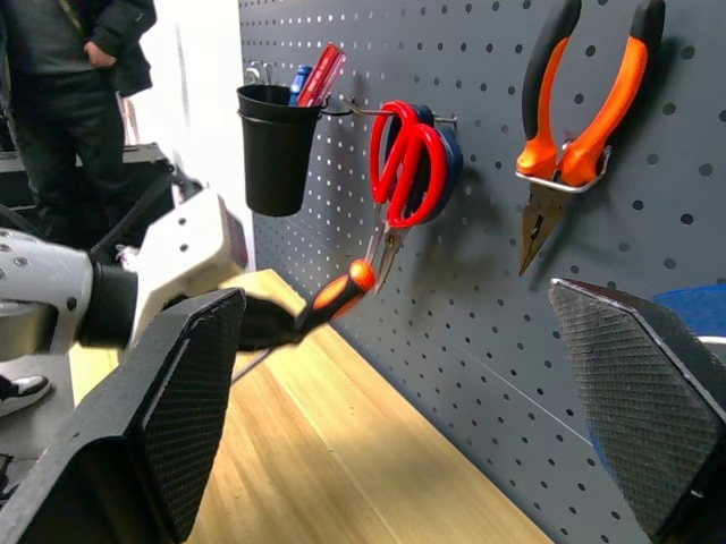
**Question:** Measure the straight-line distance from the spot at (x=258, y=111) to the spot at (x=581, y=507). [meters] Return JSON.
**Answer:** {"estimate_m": 0.423}

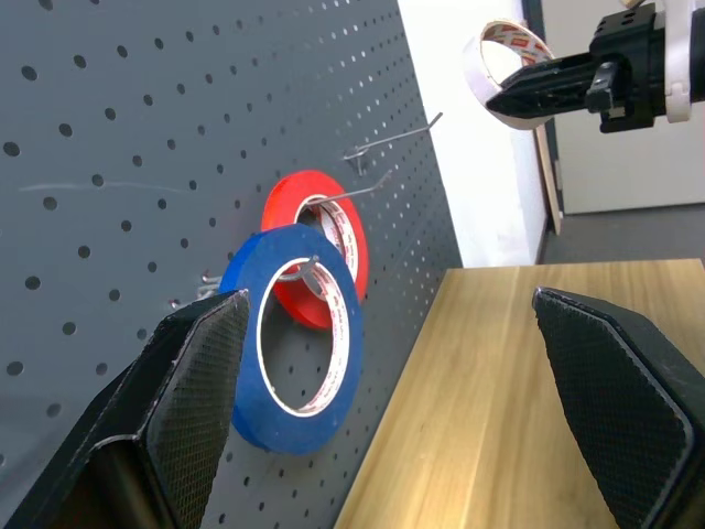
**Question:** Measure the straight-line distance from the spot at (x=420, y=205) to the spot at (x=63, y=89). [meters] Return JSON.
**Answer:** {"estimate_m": 0.415}

